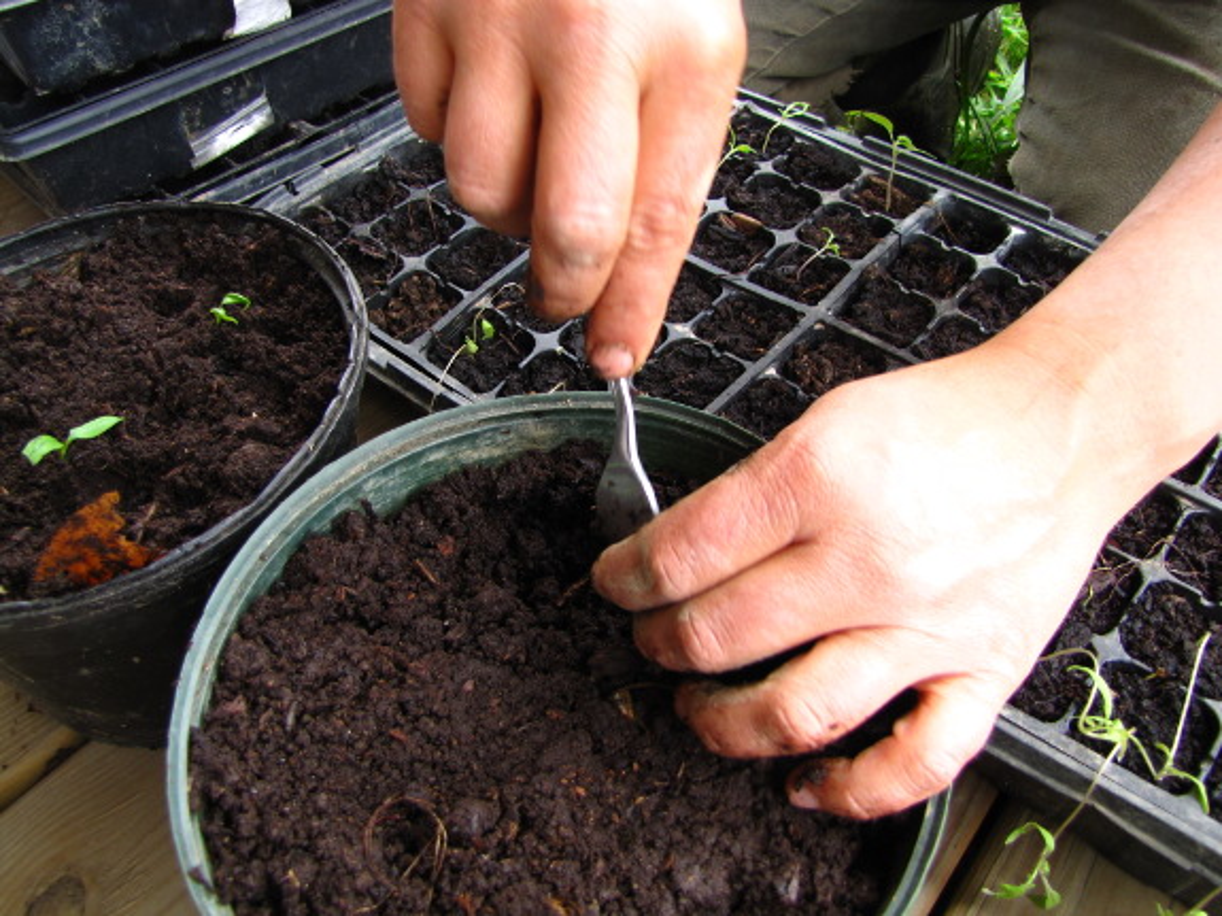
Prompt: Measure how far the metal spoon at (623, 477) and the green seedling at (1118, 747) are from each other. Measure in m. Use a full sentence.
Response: The Euclidean distance from the metal spoon at (623, 477) to the green seedling at (1118, 747) measures 0.183 m.

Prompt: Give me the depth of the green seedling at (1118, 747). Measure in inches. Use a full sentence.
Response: In camera coordinates, the green seedling at (1118, 747) has a depth of 16.4 in.

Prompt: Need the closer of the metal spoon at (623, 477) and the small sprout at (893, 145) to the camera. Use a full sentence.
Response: Between the metal spoon at (623, 477) and the small sprout at (893, 145), the one more in the foreground is the metal spoon.

